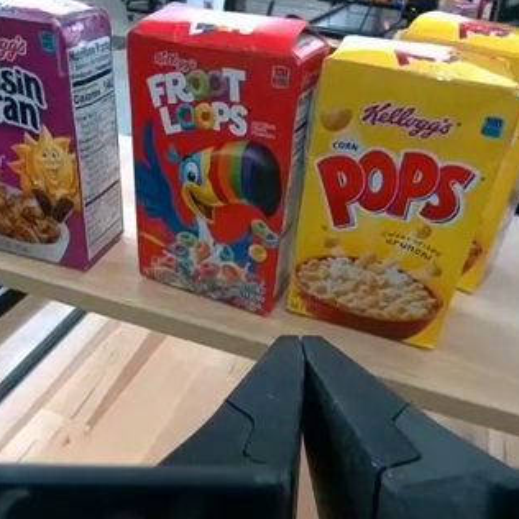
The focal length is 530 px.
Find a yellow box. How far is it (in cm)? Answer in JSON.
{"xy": [419, 107], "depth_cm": 19.5}
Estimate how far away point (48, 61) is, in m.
0.222
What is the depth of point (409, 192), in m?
0.212
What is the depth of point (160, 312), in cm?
25.4
